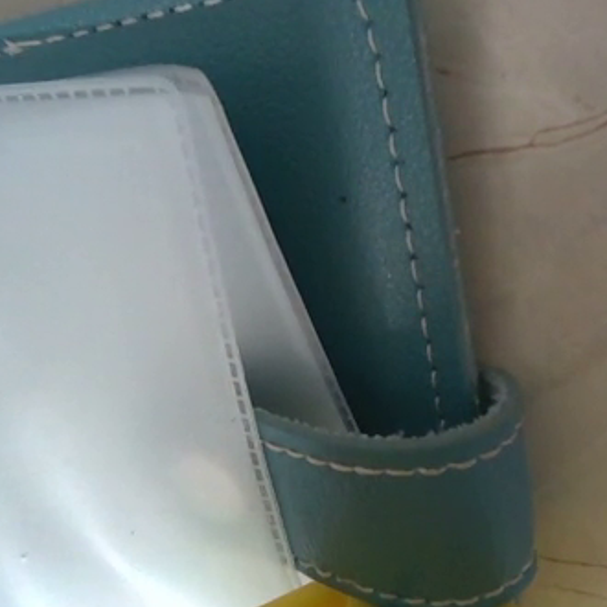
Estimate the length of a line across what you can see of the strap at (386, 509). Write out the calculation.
Actual size ~ 2.6 cm
Edges: (285, 528), (529, 483)
Apparent size = sqrt((529 - 285)**2 + (528 - 483)**2) = 248 px
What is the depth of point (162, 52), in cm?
6.7
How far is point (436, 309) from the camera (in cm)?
6.8
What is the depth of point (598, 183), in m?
0.07
